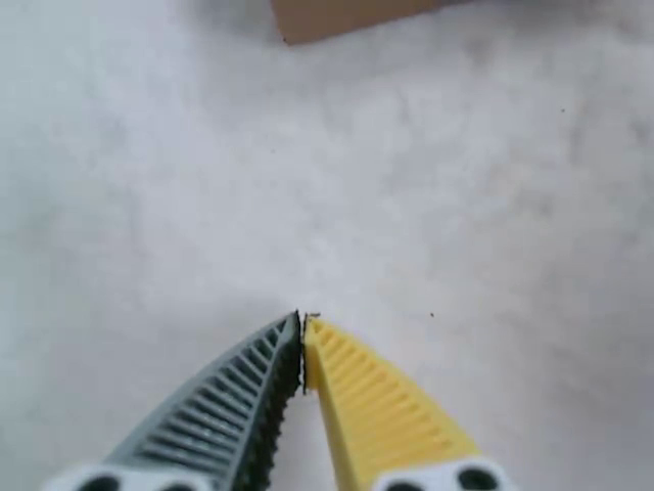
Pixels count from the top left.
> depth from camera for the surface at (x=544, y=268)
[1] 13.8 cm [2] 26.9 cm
[1]
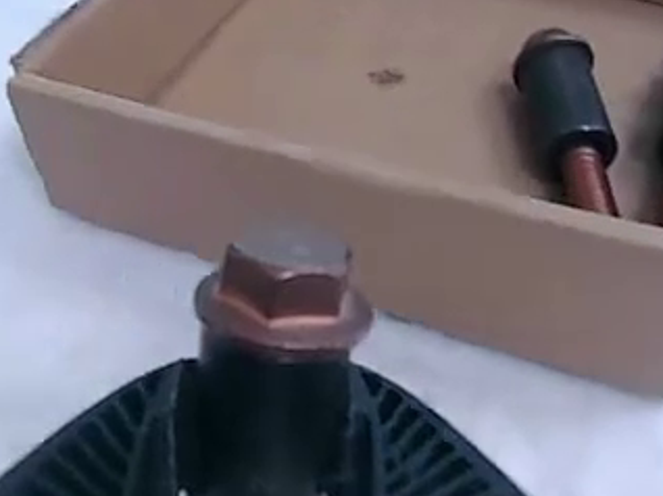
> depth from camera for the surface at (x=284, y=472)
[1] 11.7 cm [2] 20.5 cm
[1]
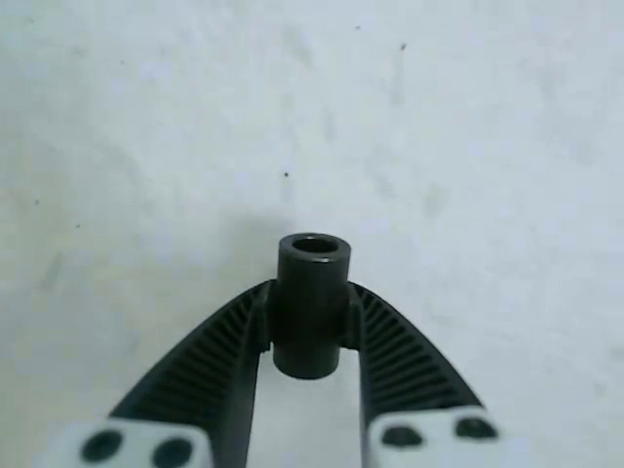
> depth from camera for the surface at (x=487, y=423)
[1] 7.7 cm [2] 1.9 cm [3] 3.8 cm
[1]
